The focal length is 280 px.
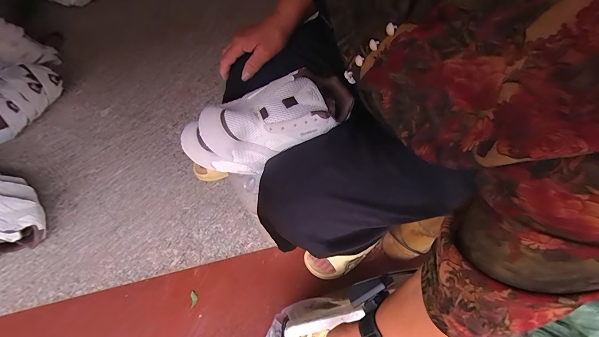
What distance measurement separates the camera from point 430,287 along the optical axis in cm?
29.8

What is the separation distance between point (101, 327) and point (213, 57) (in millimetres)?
907

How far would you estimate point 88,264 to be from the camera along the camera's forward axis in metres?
0.767

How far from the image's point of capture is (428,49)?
0.207 m

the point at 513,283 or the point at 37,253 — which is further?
the point at 37,253

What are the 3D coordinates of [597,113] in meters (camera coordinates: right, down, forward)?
(0.137, -0.025, 0.128)

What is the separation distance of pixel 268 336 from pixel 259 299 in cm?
8.3

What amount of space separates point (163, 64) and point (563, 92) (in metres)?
1.158

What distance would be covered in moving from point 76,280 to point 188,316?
0.334 meters

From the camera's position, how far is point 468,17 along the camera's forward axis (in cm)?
17.9

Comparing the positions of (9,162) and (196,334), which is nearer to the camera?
(196,334)

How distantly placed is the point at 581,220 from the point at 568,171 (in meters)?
0.034

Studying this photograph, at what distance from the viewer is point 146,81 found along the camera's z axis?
1021 mm

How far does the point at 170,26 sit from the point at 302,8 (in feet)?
3.199

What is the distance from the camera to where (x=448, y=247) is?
260mm

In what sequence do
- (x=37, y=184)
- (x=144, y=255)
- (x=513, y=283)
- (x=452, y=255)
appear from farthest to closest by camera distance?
(x=37, y=184), (x=144, y=255), (x=452, y=255), (x=513, y=283)

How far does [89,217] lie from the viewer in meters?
0.833

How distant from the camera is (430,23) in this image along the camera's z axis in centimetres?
21.0

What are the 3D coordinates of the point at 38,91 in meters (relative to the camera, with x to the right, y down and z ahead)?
(-0.894, -0.265, 0.955)

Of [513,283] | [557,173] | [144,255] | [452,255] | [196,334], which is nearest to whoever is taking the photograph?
[557,173]

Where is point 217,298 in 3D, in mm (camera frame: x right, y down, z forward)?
(-207, 328, 703)

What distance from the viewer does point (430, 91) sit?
0.774 feet
